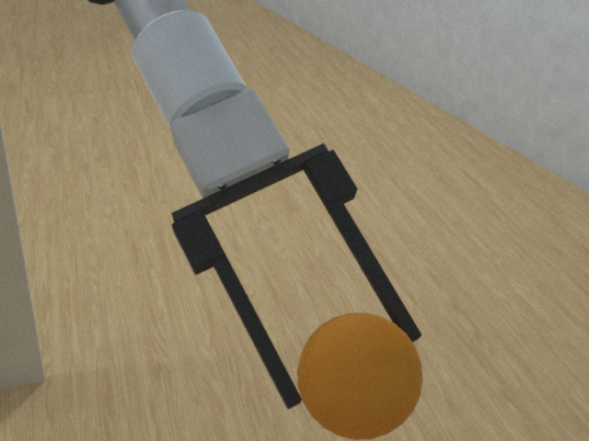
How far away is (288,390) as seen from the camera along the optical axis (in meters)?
0.380

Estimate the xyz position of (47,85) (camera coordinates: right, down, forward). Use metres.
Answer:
(-1.207, -0.658, 3.592)

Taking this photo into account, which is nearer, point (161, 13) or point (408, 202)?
point (161, 13)

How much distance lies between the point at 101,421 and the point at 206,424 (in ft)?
0.815

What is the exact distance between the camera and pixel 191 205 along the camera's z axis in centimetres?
41.3

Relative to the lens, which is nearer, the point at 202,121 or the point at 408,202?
the point at 202,121

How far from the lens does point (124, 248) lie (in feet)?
7.824

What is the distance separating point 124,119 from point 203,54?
2957mm

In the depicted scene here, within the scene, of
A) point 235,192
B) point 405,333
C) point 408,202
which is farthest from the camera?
point 408,202

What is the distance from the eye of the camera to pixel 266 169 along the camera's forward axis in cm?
42.4

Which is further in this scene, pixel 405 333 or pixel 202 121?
pixel 202 121

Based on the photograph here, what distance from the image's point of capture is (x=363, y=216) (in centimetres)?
263.1

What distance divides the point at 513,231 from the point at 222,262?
2.330m

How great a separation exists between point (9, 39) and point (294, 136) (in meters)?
2.018

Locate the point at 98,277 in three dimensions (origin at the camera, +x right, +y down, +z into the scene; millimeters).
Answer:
(-599, 173, 2243)

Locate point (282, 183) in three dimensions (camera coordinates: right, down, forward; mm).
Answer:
(-48, -143, 2821)

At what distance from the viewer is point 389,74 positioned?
3891 mm

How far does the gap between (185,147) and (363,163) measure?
261.7 cm

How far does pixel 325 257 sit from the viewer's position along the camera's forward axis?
238.9 cm

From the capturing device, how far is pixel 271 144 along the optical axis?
1.374 ft

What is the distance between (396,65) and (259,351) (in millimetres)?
3587

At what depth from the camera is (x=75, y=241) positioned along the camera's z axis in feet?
7.905

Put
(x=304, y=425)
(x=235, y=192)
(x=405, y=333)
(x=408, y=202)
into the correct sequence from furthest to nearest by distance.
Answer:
1. (x=408, y=202)
2. (x=304, y=425)
3. (x=235, y=192)
4. (x=405, y=333)
